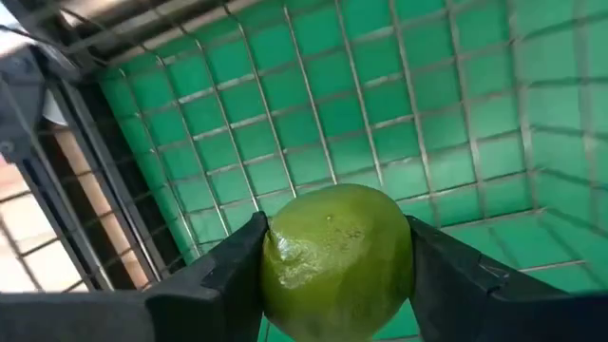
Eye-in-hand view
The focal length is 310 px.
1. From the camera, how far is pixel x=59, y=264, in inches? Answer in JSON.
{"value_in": 9.9}
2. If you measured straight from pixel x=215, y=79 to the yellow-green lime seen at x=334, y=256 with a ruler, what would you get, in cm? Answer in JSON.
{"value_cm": 16.3}
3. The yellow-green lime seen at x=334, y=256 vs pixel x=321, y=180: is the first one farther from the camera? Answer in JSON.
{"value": false}
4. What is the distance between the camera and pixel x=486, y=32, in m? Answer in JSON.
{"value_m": 0.173}
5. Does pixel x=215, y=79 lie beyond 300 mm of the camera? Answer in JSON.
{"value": false}
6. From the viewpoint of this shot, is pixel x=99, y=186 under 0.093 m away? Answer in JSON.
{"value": false}
